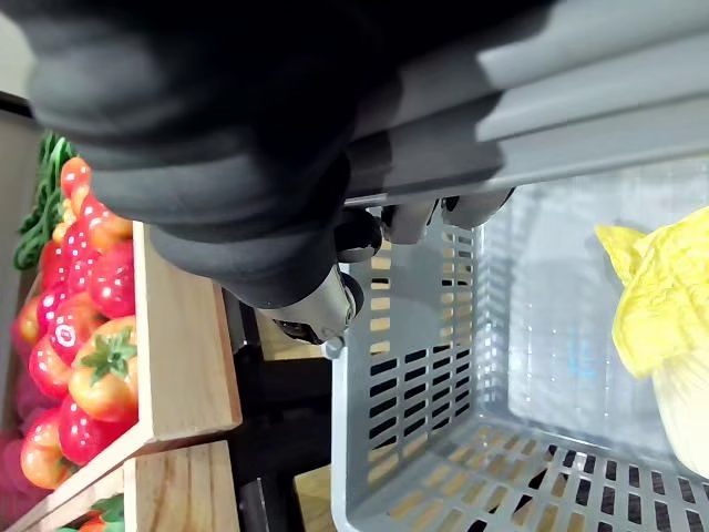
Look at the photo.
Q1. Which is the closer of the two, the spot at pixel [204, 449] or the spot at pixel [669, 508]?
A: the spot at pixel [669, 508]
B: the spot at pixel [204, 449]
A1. A

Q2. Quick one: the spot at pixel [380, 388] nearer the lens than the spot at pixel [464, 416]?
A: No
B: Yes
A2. B

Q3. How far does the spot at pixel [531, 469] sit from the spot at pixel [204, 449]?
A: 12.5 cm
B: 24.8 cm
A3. B

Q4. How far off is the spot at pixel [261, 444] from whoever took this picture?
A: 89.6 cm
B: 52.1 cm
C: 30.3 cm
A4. C

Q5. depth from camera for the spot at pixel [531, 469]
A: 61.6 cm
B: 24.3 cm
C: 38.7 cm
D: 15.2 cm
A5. B

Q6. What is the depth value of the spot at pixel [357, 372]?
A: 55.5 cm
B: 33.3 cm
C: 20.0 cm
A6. C

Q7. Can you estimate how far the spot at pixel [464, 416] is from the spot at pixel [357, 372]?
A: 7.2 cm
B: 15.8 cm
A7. B

